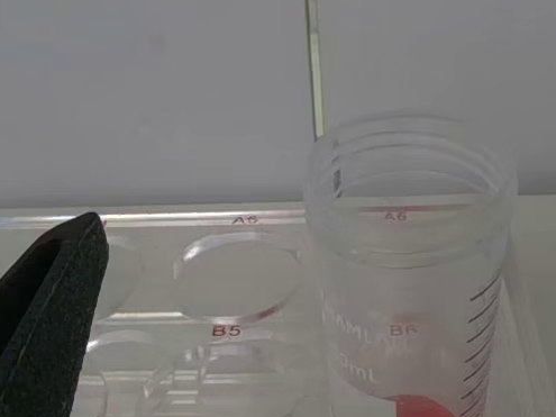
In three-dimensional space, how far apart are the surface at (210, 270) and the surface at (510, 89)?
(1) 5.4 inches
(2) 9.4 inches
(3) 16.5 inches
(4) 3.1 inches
(1) 5.4 inches
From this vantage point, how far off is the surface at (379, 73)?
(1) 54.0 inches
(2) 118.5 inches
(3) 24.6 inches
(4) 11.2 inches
(4) 11.2 inches
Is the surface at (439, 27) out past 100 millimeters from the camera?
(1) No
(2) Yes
(2) Yes
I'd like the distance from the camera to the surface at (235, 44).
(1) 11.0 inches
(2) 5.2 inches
(1) 11.0 inches
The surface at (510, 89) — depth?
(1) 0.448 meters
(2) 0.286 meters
(2) 0.286 meters
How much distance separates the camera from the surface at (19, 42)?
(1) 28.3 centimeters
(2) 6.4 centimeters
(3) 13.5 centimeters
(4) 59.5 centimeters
(1) 28.3 centimeters
